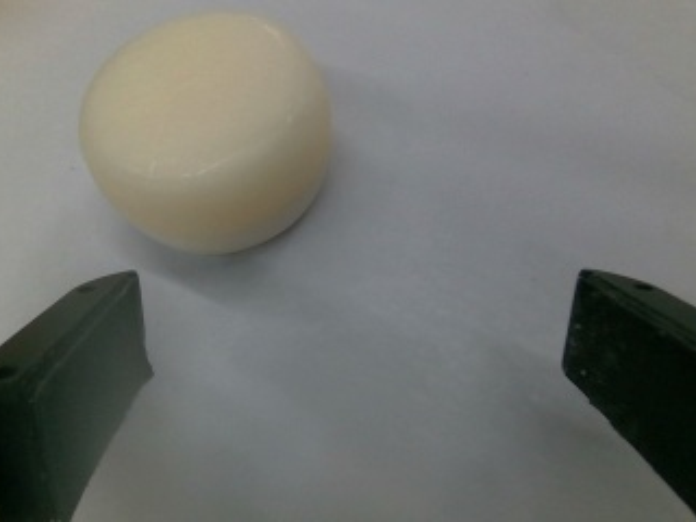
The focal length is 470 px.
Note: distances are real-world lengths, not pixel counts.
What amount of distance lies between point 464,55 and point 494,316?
9.3 cm

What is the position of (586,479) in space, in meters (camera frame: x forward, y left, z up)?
(0.111, -0.054, -0.050)

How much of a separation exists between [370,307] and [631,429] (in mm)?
64

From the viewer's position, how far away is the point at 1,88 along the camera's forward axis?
0.554 feet

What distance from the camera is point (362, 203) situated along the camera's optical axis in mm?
142

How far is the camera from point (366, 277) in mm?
133

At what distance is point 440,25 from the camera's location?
17.2 centimetres

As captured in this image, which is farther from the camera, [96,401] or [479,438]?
[479,438]

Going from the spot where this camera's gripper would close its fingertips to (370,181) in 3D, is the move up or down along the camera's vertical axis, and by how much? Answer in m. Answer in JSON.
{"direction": "up", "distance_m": 0.033}

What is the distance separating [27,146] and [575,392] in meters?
0.187

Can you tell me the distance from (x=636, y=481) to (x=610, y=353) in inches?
1.85

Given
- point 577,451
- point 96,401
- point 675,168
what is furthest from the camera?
point 675,168

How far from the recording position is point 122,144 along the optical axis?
10.8 centimetres

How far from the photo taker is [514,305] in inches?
5.05

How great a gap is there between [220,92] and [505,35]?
10.9cm

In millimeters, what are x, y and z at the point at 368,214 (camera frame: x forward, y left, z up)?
(141, -6, 14)

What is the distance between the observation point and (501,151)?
0.149 metres

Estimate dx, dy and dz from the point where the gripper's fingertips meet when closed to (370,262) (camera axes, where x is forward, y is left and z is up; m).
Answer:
(0.022, -0.007, 0.008)

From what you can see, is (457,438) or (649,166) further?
(649,166)

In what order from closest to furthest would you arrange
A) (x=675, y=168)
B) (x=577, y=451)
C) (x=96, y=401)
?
(x=96, y=401), (x=577, y=451), (x=675, y=168)

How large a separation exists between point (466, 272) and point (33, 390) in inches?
4.15

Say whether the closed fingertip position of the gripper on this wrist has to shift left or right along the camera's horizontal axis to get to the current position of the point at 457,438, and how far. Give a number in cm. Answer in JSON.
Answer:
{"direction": "right", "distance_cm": 2.6}

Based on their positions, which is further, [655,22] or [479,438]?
[655,22]

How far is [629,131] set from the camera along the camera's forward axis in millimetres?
151

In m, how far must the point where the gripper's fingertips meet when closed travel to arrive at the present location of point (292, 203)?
0.028

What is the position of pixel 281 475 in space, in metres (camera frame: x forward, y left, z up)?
(0.112, 0.016, -0.051)

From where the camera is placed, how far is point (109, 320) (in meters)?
0.079
